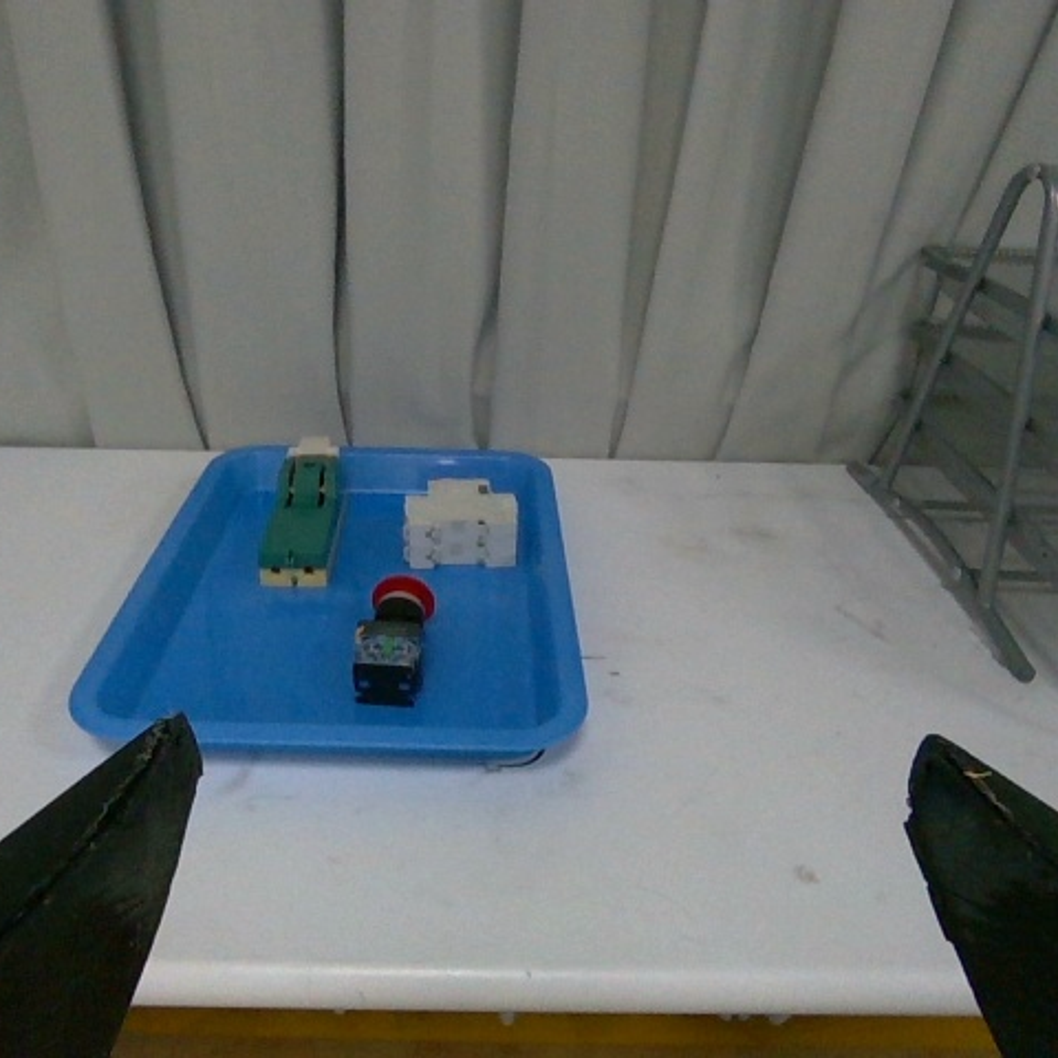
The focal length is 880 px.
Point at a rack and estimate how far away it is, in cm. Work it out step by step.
Location: (1021, 461)
Edges: (1007, 184), (1007, 666)
Size in the image = 666 - 184 = 482 px
Physical size ≈ 28.9 cm
Distance = focal length · physical size / size in the image = 880 · 28.9 / 482 = 52.8 cm
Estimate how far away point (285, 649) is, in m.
0.523
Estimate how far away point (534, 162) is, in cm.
59.6
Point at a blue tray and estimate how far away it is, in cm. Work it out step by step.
Location: (219, 649)
Edges: (132, 594), (572, 608)
Size in the image = √((572 - 132)² + (608 - 594)²) = 440 px
Physical size ≈ 25.8 cm
Distance = focal length · physical size / size in the image = 880 · 25.8 / 440 = 51.6 cm
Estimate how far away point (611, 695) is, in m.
0.495
